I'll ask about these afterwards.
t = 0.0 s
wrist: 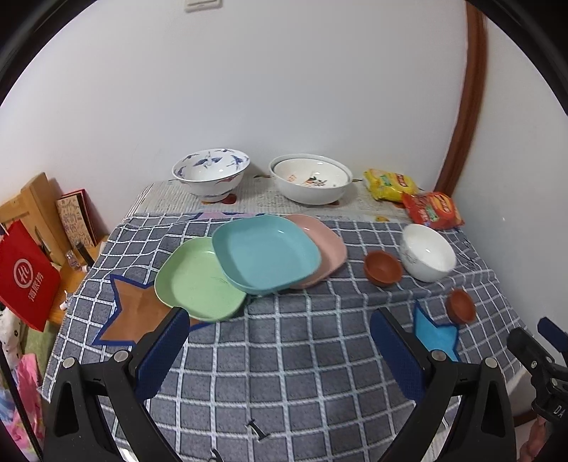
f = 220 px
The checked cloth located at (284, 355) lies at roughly 9.9 inches from the camera.
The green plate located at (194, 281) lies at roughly 12.6 inches from the camera.
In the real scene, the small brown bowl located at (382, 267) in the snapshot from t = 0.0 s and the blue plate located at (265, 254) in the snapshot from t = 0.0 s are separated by 8.1 inches, point to point.
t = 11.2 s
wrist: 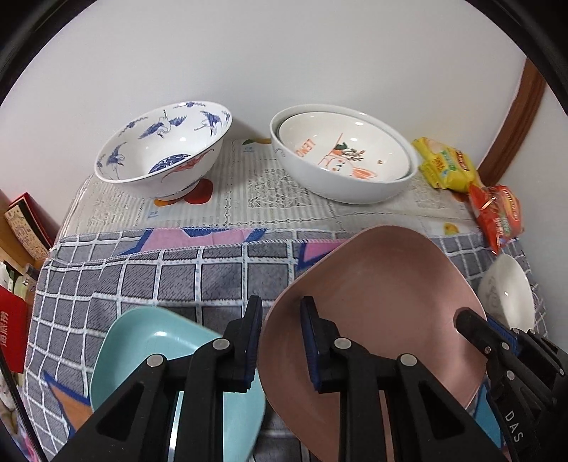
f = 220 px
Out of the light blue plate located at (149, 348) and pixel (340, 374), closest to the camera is pixel (340, 374).
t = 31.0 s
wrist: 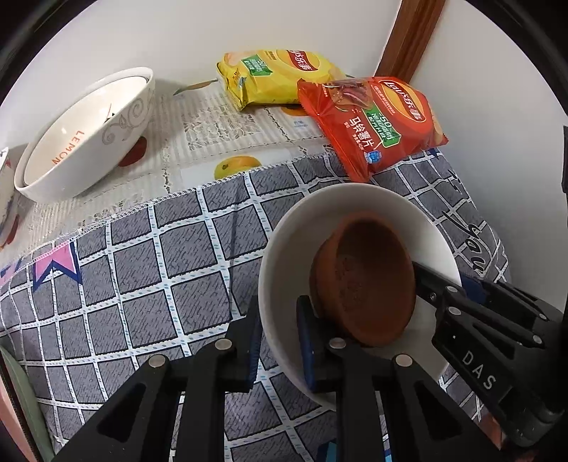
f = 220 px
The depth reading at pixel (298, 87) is 7.0 inches.
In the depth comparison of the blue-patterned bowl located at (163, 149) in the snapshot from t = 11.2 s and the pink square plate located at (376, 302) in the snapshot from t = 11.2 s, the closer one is the pink square plate.
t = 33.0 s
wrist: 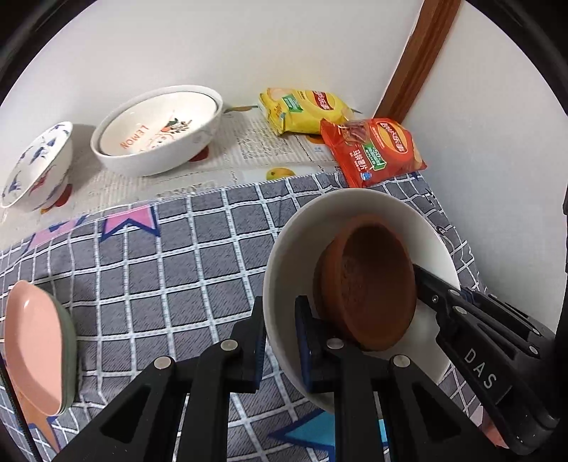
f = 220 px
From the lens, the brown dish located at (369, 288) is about 4.9 inches away.
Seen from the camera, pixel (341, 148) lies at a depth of 10.7 inches.
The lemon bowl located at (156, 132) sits 10.9 inches from the camera.
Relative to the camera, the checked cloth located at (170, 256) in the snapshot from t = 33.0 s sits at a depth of 8.2 inches.
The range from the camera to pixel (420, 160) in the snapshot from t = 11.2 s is 12.5 inches.
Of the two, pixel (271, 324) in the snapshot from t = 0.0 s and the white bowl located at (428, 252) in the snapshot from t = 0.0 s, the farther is the white bowl located at (428, 252) in the snapshot from t = 0.0 s.
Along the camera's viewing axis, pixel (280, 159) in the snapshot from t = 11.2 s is 9.2 inches out.
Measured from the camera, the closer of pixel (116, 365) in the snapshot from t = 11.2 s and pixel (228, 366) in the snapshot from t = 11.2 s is pixel (228, 366) in the snapshot from t = 11.2 s.
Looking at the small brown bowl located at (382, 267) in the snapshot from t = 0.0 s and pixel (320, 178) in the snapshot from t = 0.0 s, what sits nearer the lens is the small brown bowl located at (382, 267) in the snapshot from t = 0.0 s.
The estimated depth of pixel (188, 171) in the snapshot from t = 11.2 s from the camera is 7.7 inches.
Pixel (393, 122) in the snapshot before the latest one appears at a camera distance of 6.4 inches.
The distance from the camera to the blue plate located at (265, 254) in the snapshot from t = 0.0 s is 13.0 inches.
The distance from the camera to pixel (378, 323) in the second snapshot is 5.3 inches.
